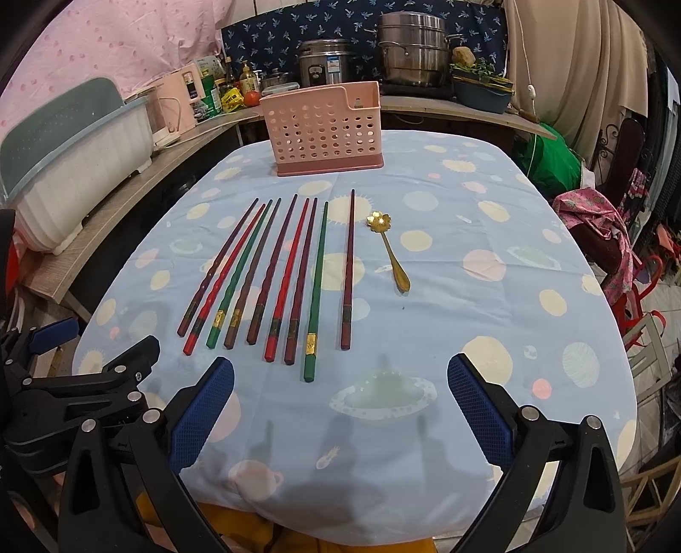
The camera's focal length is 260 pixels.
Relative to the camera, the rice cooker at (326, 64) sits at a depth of 77.2 centimetres.
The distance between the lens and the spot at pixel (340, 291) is 24.6 centimetres.
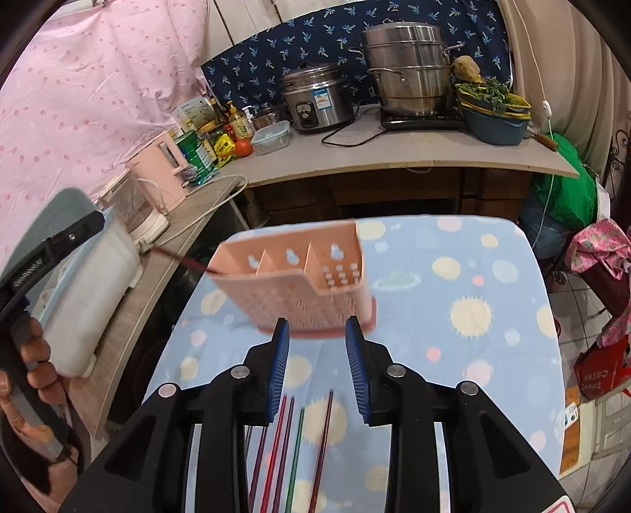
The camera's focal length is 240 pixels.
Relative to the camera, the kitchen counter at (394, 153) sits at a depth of 58.0 centimetres.
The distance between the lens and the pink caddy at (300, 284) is 25.1 centimetres.
